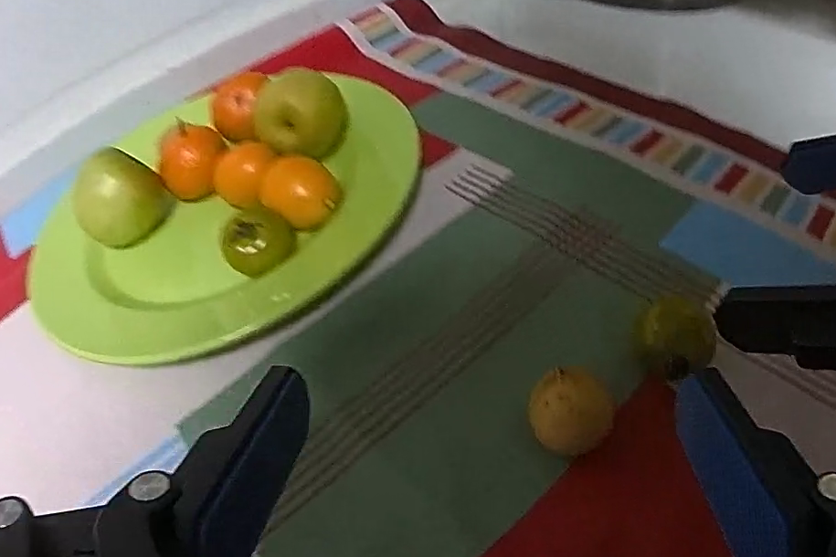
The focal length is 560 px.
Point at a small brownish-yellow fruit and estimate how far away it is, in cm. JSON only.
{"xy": [572, 410], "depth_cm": 15.1}
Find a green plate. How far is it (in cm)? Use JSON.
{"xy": [166, 299], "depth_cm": 21.9}
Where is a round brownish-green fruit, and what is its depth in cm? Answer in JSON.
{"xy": [258, 241], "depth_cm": 21.2}
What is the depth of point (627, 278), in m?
0.216
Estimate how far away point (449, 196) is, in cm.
26.2
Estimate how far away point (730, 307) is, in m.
0.123
